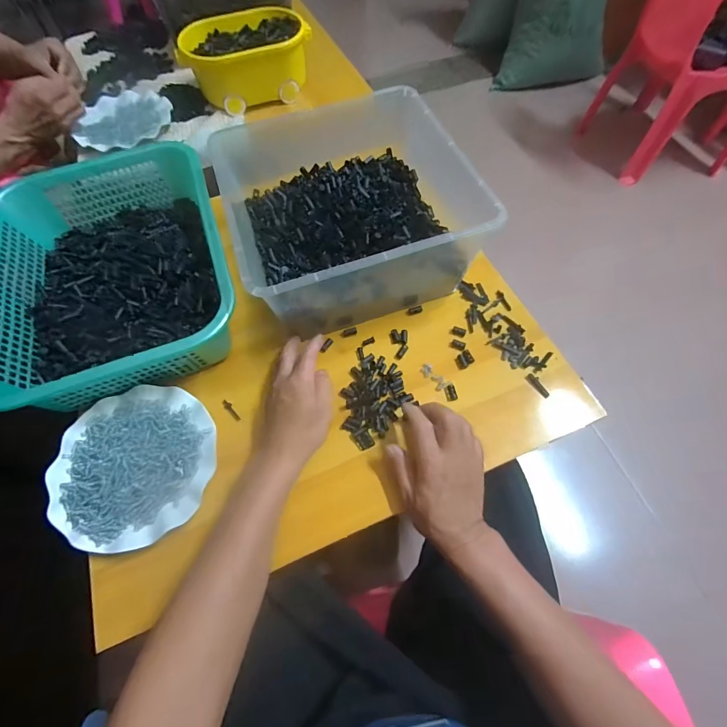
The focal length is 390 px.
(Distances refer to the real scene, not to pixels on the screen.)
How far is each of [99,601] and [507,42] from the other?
6.891 ft

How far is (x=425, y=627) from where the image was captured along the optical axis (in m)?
0.488

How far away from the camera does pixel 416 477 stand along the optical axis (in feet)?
1.346

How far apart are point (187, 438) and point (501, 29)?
1946mm

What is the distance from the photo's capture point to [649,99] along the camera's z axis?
4.896ft

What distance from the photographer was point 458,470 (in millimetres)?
404

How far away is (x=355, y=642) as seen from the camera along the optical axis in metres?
0.438

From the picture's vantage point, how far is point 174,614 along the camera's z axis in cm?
31.7

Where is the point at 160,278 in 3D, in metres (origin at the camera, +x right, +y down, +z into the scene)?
(-0.283, -0.119, 0.551)

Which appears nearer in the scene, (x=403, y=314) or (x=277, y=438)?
(x=277, y=438)

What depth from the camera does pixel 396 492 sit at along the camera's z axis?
0.425 m

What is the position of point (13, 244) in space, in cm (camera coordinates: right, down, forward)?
(-49.3, -16.7, 55.6)

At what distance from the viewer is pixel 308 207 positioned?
1.897 ft

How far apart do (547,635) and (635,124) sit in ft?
6.398

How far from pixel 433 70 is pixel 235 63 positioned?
1.464 meters

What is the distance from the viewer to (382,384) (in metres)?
0.493

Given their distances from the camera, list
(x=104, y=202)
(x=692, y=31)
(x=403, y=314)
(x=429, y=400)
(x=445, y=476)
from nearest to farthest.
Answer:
(x=445, y=476)
(x=429, y=400)
(x=403, y=314)
(x=104, y=202)
(x=692, y=31)

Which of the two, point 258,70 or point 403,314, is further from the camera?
point 258,70

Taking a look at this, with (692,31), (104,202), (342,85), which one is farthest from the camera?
(692,31)

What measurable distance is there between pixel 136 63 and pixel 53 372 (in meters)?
0.810

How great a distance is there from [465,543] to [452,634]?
0.545 ft

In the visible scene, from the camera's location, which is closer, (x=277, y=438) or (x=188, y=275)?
(x=277, y=438)

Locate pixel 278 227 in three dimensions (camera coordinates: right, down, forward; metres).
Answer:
(-0.123, -0.196, 0.569)
